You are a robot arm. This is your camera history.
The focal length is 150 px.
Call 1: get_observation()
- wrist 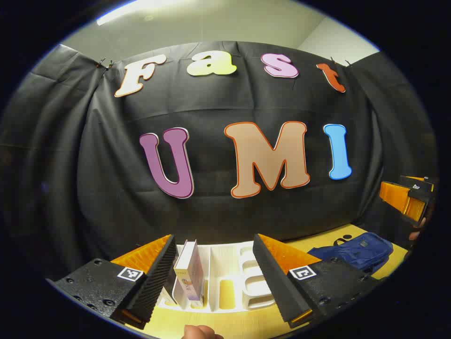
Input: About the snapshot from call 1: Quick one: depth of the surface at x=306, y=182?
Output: About 55.5 cm
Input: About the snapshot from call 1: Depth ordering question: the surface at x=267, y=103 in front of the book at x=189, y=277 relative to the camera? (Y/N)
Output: N
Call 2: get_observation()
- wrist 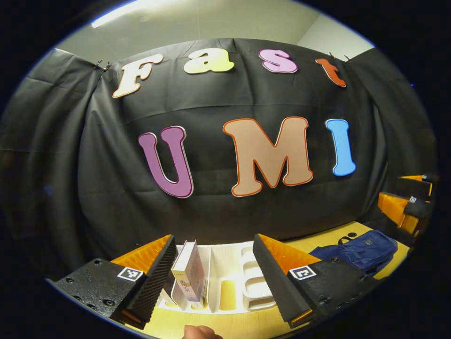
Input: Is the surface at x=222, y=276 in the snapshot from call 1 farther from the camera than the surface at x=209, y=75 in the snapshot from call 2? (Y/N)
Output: N
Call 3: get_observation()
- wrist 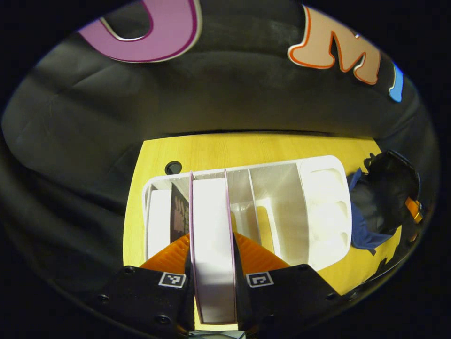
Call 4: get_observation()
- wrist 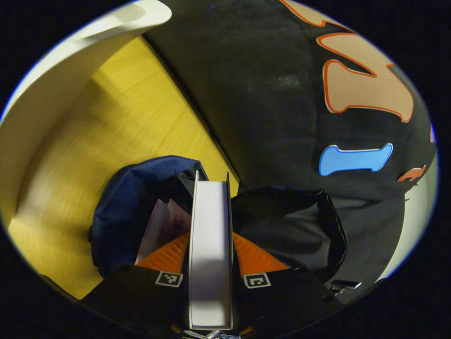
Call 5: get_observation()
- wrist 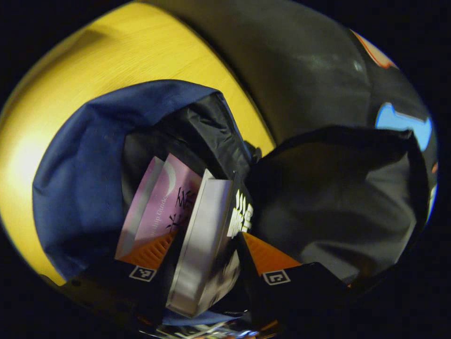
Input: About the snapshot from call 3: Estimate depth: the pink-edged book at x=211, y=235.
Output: About 11.7 cm
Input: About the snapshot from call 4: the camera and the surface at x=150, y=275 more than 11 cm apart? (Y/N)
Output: N
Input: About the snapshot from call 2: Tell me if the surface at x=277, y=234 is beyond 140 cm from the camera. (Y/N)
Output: N
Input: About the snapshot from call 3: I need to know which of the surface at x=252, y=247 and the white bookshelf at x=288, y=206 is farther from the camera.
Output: The white bookshelf at x=288, y=206
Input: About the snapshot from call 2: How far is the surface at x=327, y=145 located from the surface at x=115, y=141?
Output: About 92.2 cm
